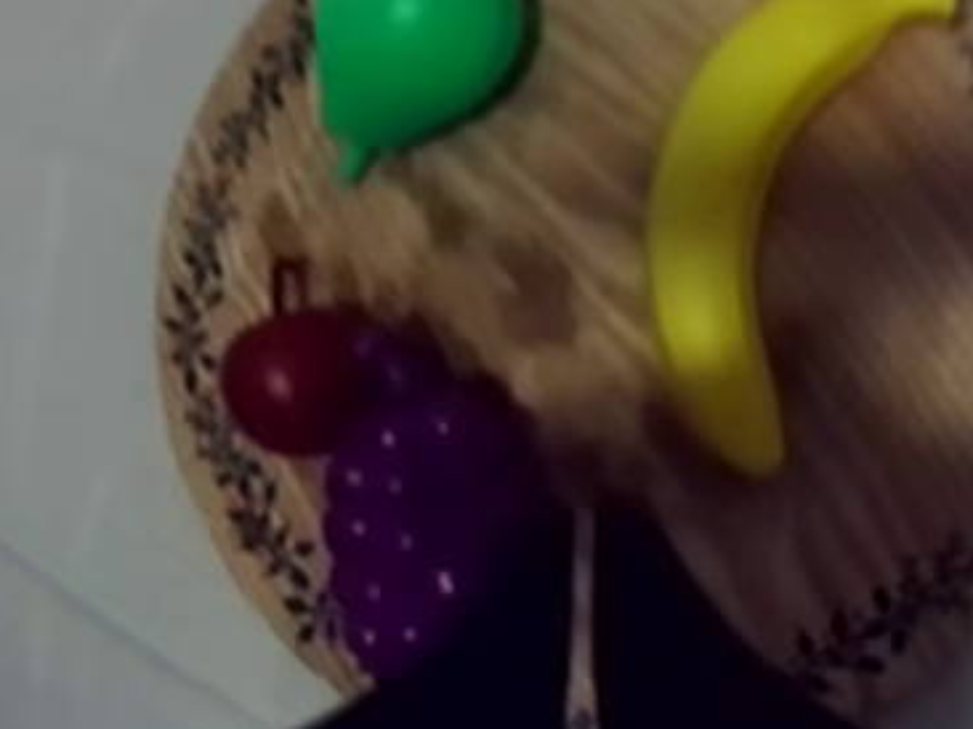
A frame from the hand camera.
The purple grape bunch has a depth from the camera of 27.0 cm.
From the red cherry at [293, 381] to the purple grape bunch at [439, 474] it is 5.4 cm.
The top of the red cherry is 4.6 cm above the table.
